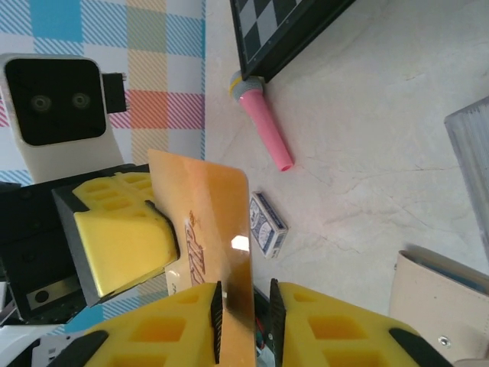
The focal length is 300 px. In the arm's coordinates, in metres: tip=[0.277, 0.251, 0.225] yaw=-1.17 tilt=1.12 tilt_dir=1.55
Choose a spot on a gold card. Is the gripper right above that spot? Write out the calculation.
Gold card: at (202, 230)
Where the gripper would land: (245, 297)
Offset right in the image ~ -0.011 m
Offset up in the image ~ 0.020 m
Image right, in the arm's axes = (cos(yaw), sin(yaw)) = (cos(-1.17), sin(-1.17)) = (0.390, -0.921)
Image up, in the arm's axes = (-sin(yaw), cos(yaw)) = (0.921, 0.390)
Move = offset right * image right + offset up * image up = -0.011 * (0.390, -0.921) + 0.020 * (0.921, 0.390) = (0.014, 0.018) m
New position = tip + move = (0.277, 0.251) + (0.014, 0.018) = (0.291, 0.269) m
Length of the move = sqrt(0.014**2 + 0.018**2) = 0.023 m
Lined up (within 0.02 m)? 0.023 >= 0.02, so no
